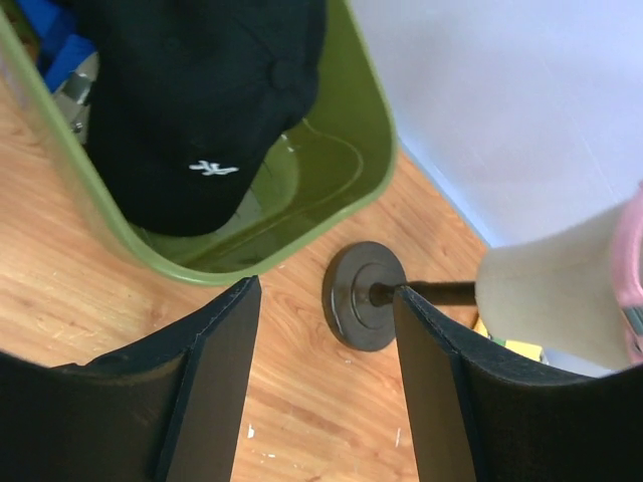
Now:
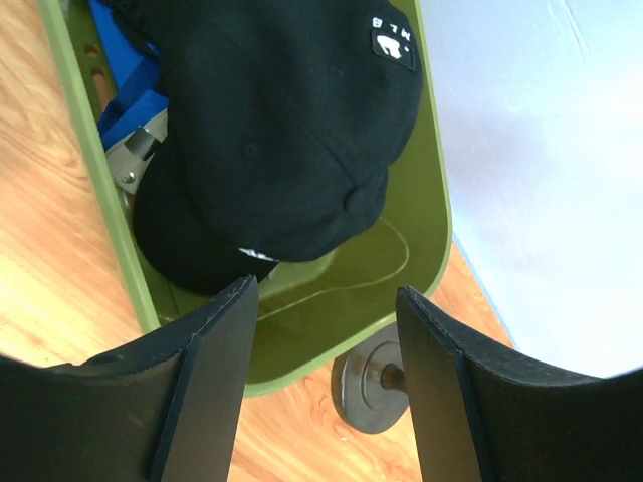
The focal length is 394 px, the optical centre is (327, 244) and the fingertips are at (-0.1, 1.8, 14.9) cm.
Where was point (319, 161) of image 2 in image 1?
[233, 35]
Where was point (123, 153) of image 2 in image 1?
[64, 101]
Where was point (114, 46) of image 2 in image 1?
[32, 6]
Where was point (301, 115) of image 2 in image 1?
out of view
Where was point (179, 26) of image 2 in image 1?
out of view
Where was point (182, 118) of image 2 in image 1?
[102, 33]
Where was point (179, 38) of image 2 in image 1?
out of view
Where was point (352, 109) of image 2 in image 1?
out of view
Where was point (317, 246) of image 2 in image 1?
[257, 131]
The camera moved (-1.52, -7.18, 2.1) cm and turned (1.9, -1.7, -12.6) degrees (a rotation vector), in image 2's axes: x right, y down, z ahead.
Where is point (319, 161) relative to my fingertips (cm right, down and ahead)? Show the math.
Same point in image 1: (233, 35)
Lens distortion: small
With the camera's turn undone = (233, 35) rotated by (-1.9, 1.7, 12.6) degrees = (292, 39)
Disparity in y = 39 − 161 = -122 px
Pixels from centre = 39 − 244 = -205 px
Depth = (focal length × move down − pixels from centre × move ahead) ÷ disparity = (394 × (-7.18) − (-205) × 2.1) ÷ (-122) = (-2828.92 − (-430.5)) ÷ (-122) = -2398.42 ÷ (-122) = 19.7 cm
Right of the camera = (x − centre x) × depth ÷ focal length = (319 − 327) × 19.7 ÷ 394 = -0.4 cm
Down from the camera = (y − centre y) × depth ÷ focal length = (161 − 244) × 19.7 ÷ 394 = -4.1 cm
Offset = (right, down, depth) − fingertips = (-0.4, -4.1, 19.7) − (-0.1, 1.8, 14.9) = (-0.3, -5.9, 4.8) cm
Is that point where the fingertips would close? no
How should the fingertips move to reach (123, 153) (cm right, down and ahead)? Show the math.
Same point in image 1: (64, 101)
Lens distortion: small
With the camera's turn undone = (64, 101) rotated by (-1.9, 1.7, 12.6) degrees = (119, 67)
Disparity in y = 67 − 153 = -86 px
Pixels from centre = 67 − 244 = -177 px
Depth = (focal length × move down − pixels from centre × move ahead) ÷ disparity = (394 × (-7.18) − (-177) × 2.1) ÷ (-86) = (-2828.92 − (-371.7)) ÷ (-86) = -2457.22 ÷ (-86) = 28.6 cm
Right of the camera ≈ -15.0 cm
Down from the camera ≈ -6.7 cm
Offset = (right, down, depth) − fingertips = (-15.0, -6.7, 28.6) − (-0.1, 1.8, 14.9) = (-14.9, -8.5, 13.7) cm
Is that point where the fingertips would close? no
